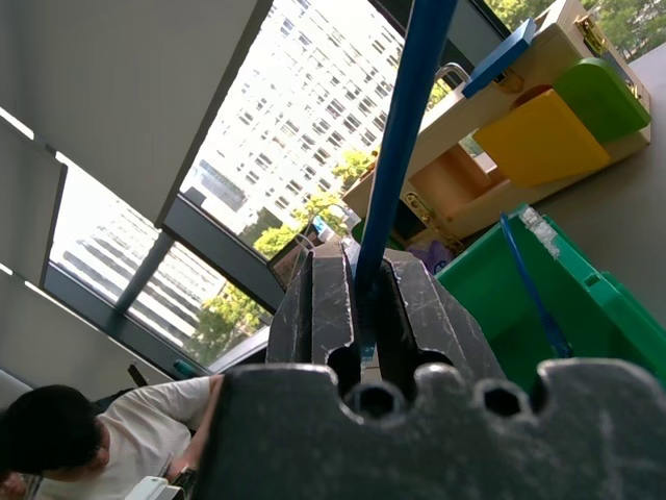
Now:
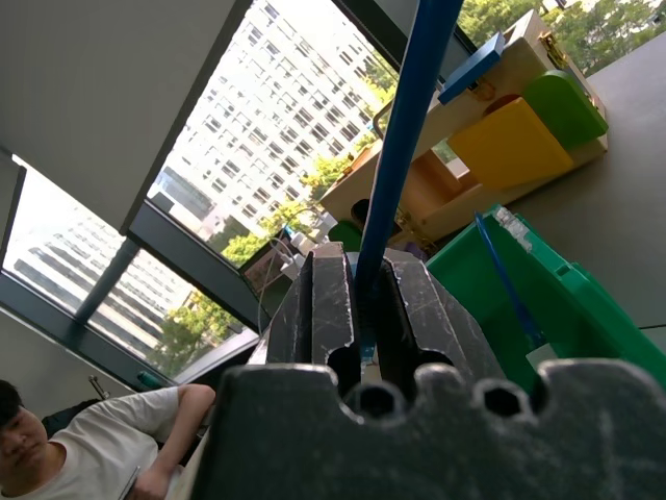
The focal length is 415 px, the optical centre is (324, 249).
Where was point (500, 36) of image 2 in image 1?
[530, 23]
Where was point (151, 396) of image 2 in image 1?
[184, 385]
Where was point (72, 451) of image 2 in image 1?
[113, 436]
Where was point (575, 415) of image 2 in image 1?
on the gripper
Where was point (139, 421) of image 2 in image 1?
[173, 409]
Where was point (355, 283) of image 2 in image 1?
on the gripper
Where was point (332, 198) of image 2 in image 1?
[354, 195]
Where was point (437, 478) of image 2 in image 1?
on the gripper
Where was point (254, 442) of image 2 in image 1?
on the gripper
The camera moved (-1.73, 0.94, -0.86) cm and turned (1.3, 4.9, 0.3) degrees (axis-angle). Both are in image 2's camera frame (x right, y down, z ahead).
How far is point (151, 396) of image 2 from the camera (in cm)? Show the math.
In image 1: (184, 385)
Lens distortion: small
Corrected for the turn = (184, 385) rotated by (-1.3, -4.9, -0.3) degrees = (143, 401)
Shift in x = 143 − 151 = -8 px, too small to triangulate
Estimated depth ≈ 117.8 cm
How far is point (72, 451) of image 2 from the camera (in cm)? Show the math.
In image 1: (113, 436)
Lens distortion: small
Corrected for the turn = (113, 436) rotated by (-1.3, -4.9, -0.3) degrees = (65, 458)
Shift in x = 65 − 72 = -7 px, too small to triangulate
Estimated depth ≈ 101.6 cm
